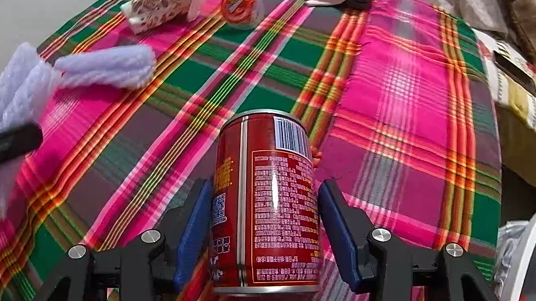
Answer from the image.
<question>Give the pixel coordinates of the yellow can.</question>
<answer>no yellow can in view</answer>
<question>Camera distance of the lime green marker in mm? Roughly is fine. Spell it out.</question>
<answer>not in frame</answer>
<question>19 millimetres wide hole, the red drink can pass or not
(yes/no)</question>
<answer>no</answer>
